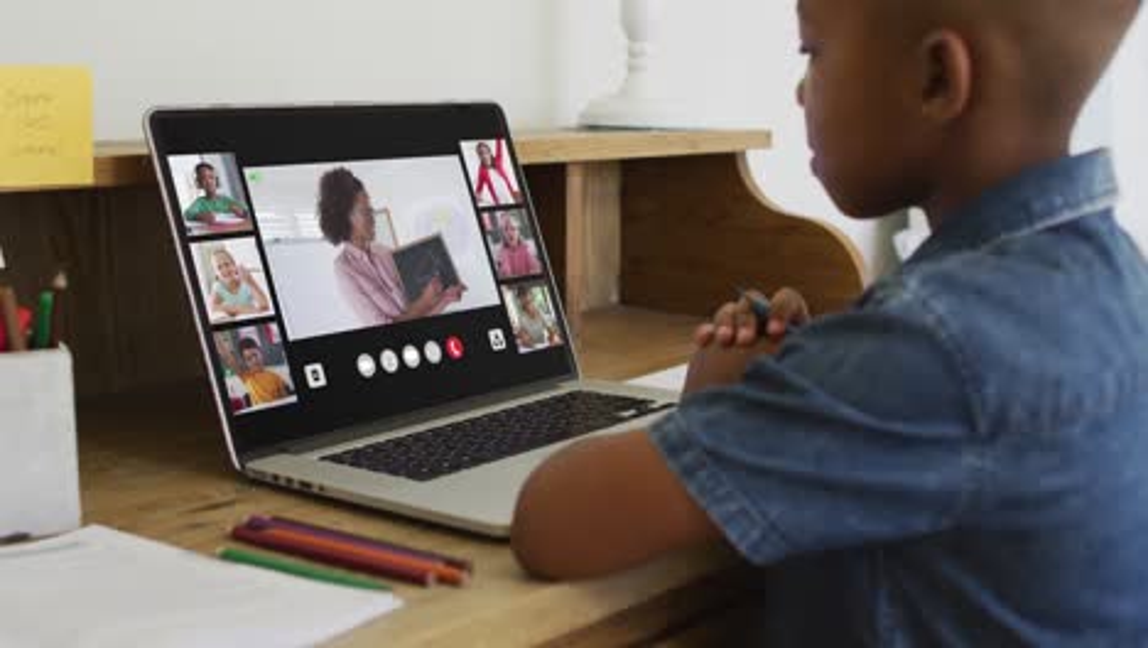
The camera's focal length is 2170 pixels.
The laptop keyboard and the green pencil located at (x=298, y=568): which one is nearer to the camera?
The green pencil, by the look of it.

